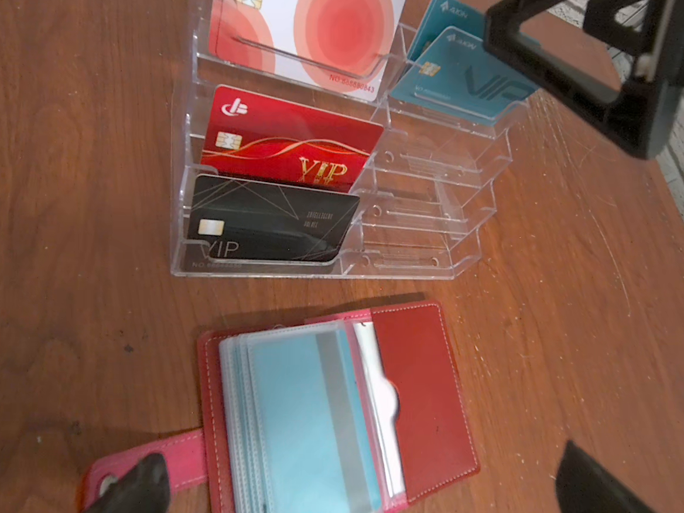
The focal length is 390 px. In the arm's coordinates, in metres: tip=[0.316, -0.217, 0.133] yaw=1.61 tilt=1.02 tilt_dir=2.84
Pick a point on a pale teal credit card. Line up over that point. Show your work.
Pale teal credit card: pixel (300, 426)
Where the gripper would land: (246, 466)
Error right in the image ≈ 0.023 m
Error up in the image ≈ 0.016 m
Image right, in the arm's axes = (cos(yaw), sin(yaw)) = (cos(1.61), sin(1.61)) = (-0.039, 0.999)
Image up, in the arm's axes = (-sin(yaw), cos(yaw)) = (-0.999, -0.039)
Move = error right * image right + error up * image up = 0.023 * (-0.039, 0.999) + 0.016 * (-0.999, -0.039) = (-0.017, 0.022) m
Goal = tip + move = (0.316, -0.217) + (-0.017, 0.022) = (0.299, -0.195) m
Length of the move = sqrt((-0.017)^2 + 0.022^2) = 0.028 m
Lined up already (within 0.02 m)? 0.028 >= 0.02, so no
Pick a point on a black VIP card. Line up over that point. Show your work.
Black VIP card: pixel (269, 225)
Where the gripper would land: (246, 466)
Error right in the image ≈ -0.007 m (measured parallel to the ground, though from here the point appears right of the landing spot)
Error up in the image ≈ 0.105 m
Image right, in the arm's axes = (cos(yaw), sin(yaw)) = (cos(1.61), sin(1.61)) = (-0.039, 0.999)
Image up, in the arm's axes = (-sin(yaw), cos(yaw)) = (-0.999, -0.039)
Move = error right * image right + error up * image up = -0.007 * (-0.039, 0.999) + 0.105 * (-0.999, -0.039) = (-0.105, -0.011) m
Goal = tip + move = (0.316, -0.217) + (-0.105, -0.011) = (0.211, -0.228) m
Length of the move = sqrt((-0.105)^2 + (-0.011)^2) = 0.106 m
Lined up already (within 0.02 m)? 0.106 >= 0.02, so no
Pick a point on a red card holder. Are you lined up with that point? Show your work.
Red card holder: pixel (421, 394)
Where the gripper would land: (246, 466)
Error right in the image ≈ 0.103 m
Error up in the image ≈ 0.035 m
Image right, in the arm's axes = (cos(yaw), sin(yaw)) = (cos(1.61), sin(1.61)) = (-0.039, 0.999)
Image up, in the arm's axes = (-sin(yaw), cos(yaw)) = (-0.999, -0.039)
Move = error right * image right + error up * image up = 0.103 * (-0.039, 0.999) + 0.035 * (-0.999, -0.039) = (-0.039, 0.102) m
Goal = tip + move = (0.316, -0.217) + (-0.039, 0.102) = (0.277, -0.115) m
Length of the move = sqrt((-0.039)^2 + 0.102^2) = 0.109 m
Lined up (within 0.02 m)? 0.109 >= 0.02, so no
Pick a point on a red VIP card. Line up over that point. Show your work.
Red VIP card: pixel (288, 146)
Where the gripper would land: (246, 466)
Error right in the image ≈ -0.008 m (measured parallel to the ground, though from here the point appears right of the landing spot)
Error up in the image ≈ 0.134 m
Image right, in the arm's axes = (cos(yaw), sin(yaw)) = (cos(1.61), sin(1.61)) = (-0.039, 0.999)
Image up, in the arm's axes = (-sin(yaw), cos(yaw)) = (-0.999, -0.039)
Move = error right * image right + error up * image up = -0.008 * (-0.039, 0.999) + 0.134 * (-0.999, -0.039) = (-0.134, -0.013) m
Goal = tip + move = (0.316, -0.217) + (-0.134, -0.013) = (0.182, -0.230) m
Length of the move = sqrt((-0.134)^2 + (-0.013)^2) = 0.135 m
Lined up already (within 0.02 m)? 0.135 >= 0.02, so no
